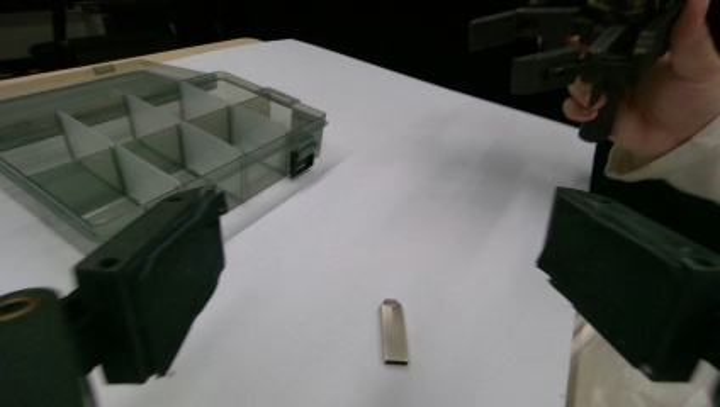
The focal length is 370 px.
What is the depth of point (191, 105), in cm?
32.7
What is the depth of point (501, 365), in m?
0.20
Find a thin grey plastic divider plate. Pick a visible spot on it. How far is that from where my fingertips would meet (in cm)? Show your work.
Where the fingertips would meet: pixel (393, 210), depth ≈ 11.2 cm
Thin grey plastic divider plate: pixel (250, 134), depth ≈ 30.5 cm
Ahead = object depth − fingertip depth = 30.5 − 11.2 = 19.3 cm
Right of the fingertips ≈ -10.1 cm
Down from the fingertips ≈ -5.9 cm
Distance = √(ahead² + right² + down²) = √(19.3² + (-10.1)² + (-5.9)²) = 22.6 cm
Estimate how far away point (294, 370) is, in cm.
17.8
